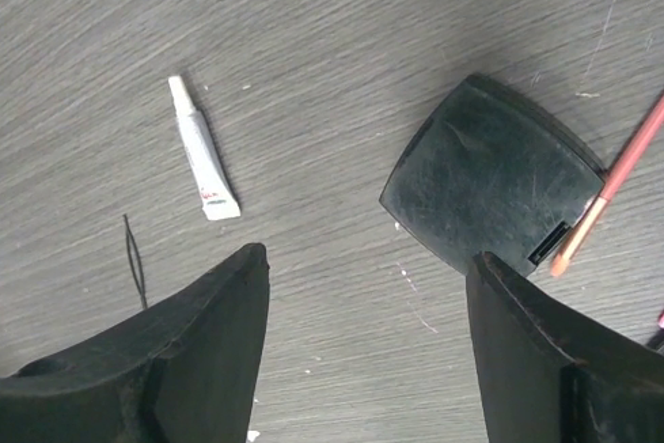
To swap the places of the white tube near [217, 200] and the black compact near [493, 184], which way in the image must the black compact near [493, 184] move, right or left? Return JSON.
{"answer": "left"}
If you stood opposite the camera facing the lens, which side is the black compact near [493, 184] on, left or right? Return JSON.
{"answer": "left"}
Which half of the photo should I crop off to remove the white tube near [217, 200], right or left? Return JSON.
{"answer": "left"}
